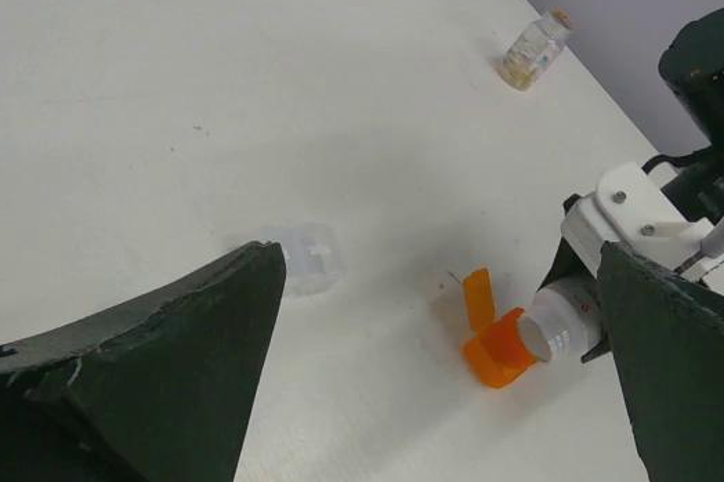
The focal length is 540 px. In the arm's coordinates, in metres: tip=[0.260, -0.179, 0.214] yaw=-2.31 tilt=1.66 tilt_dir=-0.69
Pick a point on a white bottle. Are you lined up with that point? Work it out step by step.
White bottle: at (561, 325)
Going straight down, the gripper lands at: (240, 464)
Gap right in the image ≈ 0.161 m
Gap up in the image ≈ 0.093 m
Image right, in the arm's axes = (cos(yaw), sin(yaw)) = (cos(-2.31), sin(-2.31)) = (-0.674, -0.739)
Image up, in the arm's axes = (-sin(yaw), cos(yaw)) = (0.739, -0.674)
Move = gap right × image right + gap up × image up = 0.161 × (-0.674, -0.739) + 0.093 × (0.739, -0.674) = (-0.040, -0.182) m
Goal = tip + move = (0.260, -0.179) + (-0.040, -0.182) = (0.220, -0.361) m
Distance to move = √((-0.040)² + (-0.182)²) = 0.186 m
Lined up (within 0.02 m)? 0.186 ≥ 0.02, so no
